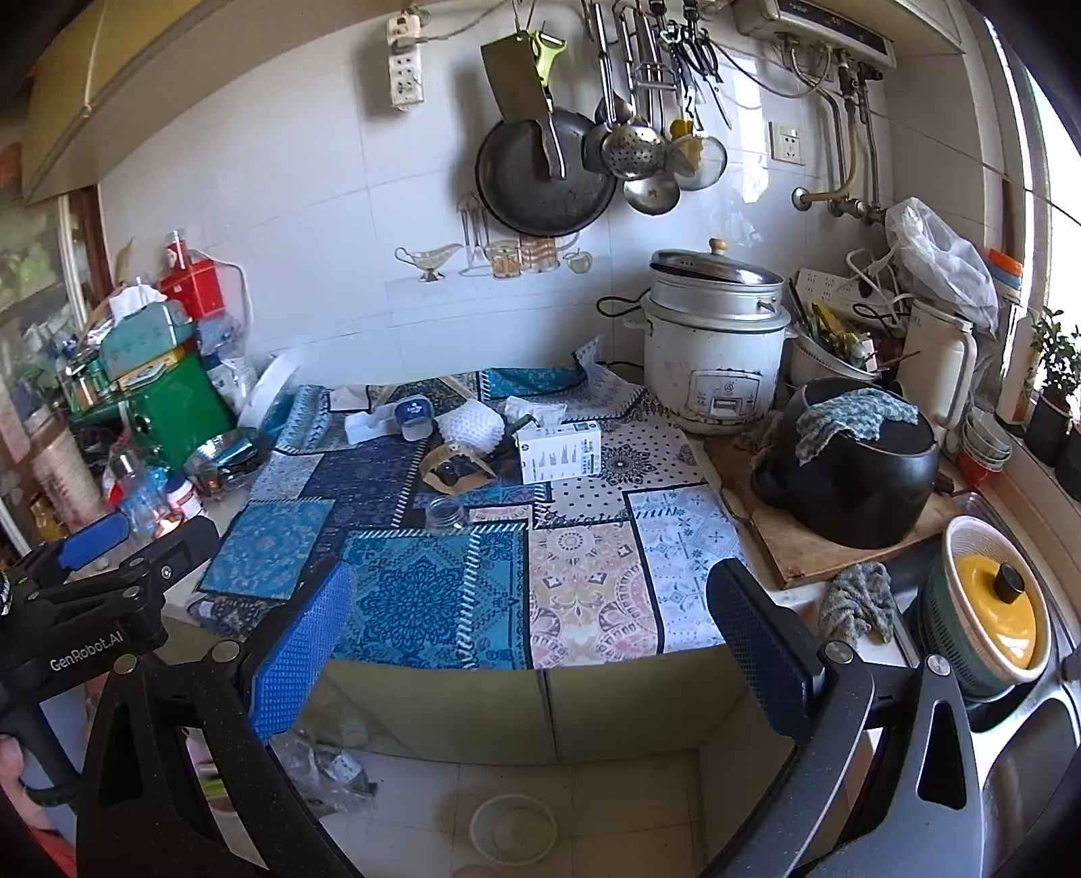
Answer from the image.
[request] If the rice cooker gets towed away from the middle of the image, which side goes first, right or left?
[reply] Right.
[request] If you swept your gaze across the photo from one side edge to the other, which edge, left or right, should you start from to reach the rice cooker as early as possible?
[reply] Right.
